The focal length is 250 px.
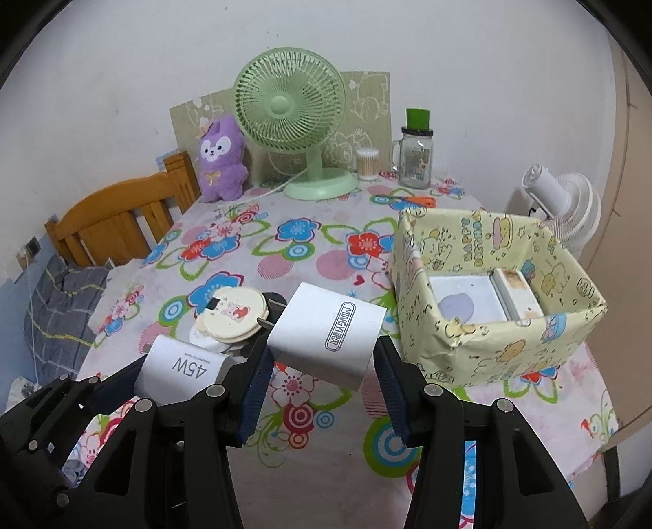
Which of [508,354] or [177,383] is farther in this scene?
[508,354]

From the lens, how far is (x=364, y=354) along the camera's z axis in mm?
100

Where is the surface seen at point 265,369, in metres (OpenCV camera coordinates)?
(-0.025, 0.039, 0.101)

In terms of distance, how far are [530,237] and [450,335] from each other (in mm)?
231

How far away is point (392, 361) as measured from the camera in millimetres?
95

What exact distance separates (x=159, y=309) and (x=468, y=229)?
1.368ft

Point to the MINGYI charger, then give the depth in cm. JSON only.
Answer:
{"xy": [326, 334], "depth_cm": 10.7}

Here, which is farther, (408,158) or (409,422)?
(408,158)

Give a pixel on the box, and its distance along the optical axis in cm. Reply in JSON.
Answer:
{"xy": [509, 350], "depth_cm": 13.0}

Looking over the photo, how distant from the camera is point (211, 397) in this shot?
0.233 feet

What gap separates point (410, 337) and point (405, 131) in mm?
464

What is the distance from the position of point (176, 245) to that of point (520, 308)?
1.864 ft

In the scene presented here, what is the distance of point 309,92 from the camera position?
331 millimetres

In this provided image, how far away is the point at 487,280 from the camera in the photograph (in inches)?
10.65

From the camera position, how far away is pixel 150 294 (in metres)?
0.333

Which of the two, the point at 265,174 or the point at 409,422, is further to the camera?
the point at 265,174

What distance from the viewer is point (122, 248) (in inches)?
29.29

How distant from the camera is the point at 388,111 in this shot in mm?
525

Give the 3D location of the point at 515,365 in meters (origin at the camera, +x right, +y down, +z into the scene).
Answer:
(0.155, 0.070, 0.151)
